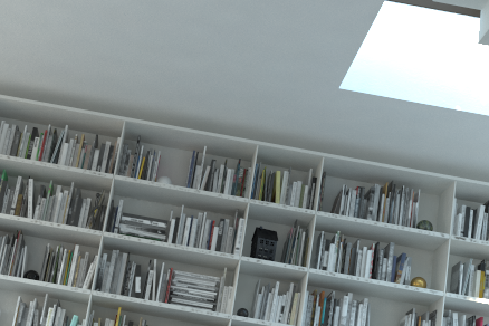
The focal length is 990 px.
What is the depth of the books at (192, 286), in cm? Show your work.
Edge pixels: (171, 285), (218, 286)
True span ~ 28.9 cm
Apparent span = sqrt((218 - 171)**2 + (286 - 285)**2) = 47 px
Distance = focal length * true span / apparent span = 990 * 28.9 / 47 = 608.7 cm
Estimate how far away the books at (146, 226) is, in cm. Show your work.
Edge pixels: (119, 223), (167, 228)
True span ~ 29.8 cm
Apparent span = sqrt((167 - 119)**2 + (228 - 223)**2) = 48 px
Distance = focal length * true span / apparent span = 990 * 29.8 / 48 = 614.6 cm
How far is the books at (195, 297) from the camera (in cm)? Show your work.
Edge pixels: (169, 297), (216, 299)
True span ~ 28.4 cm
Apparent span = sqrt((216 - 169)**2 + (299 - 297)**2) = 47 px
Distance = focal length * true span / apparent span = 990 * 28.4 / 47 = 598.2 cm
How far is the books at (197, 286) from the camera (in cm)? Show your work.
Edge pixels: (171, 284), (219, 284)
True span ~ 30.0 cm
Apparent span = 219 - 171 = 48 px
Distance = focal length * true span / apparent span = 990 * 30.0 / 48 = 618.8 cm
